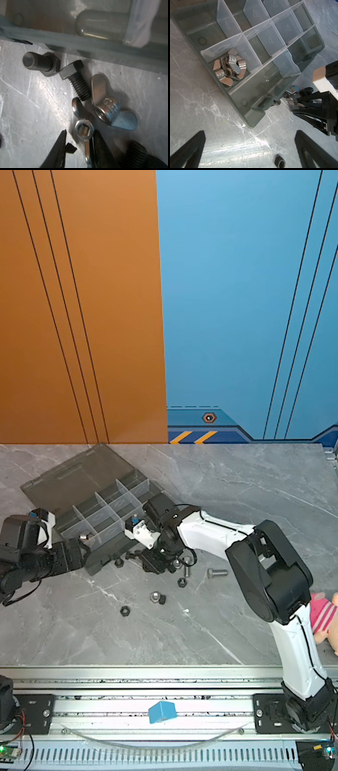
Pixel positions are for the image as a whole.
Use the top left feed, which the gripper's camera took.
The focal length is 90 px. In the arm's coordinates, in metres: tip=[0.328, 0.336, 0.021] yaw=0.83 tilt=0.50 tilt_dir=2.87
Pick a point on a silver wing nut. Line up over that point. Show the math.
Silver wing nut: at (84, 131)
Going straight down, the gripper lands at: (78, 135)
Error right in the image ≈ 0.007 m
Error up in the image ≈ 0.009 m
Image right, in the arm's axes = (cos(yaw), sin(yaw)) = (cos(0.83), sin(0.83)) = (0.675, 0.738)
Image up, in the arm's axes = (-sin(yaw), cos(yaw)) = (-0.738, 0.675)
Move = error right × image right + error up × image up = 0.007 × (0.675, 0.738) + 0.009 × (-0.738, 0.675) = (-0.002, 0.011) m
Target = tip + move = (0.328, 0.336) + (-0.002, 0.011) = (0.326, 0.347) m
Length of the move = √((-0.002)² + 0.011²) = 0.011 m
Lined up before moving (within 0.02 m)? 0.011 < 0.02, so yes
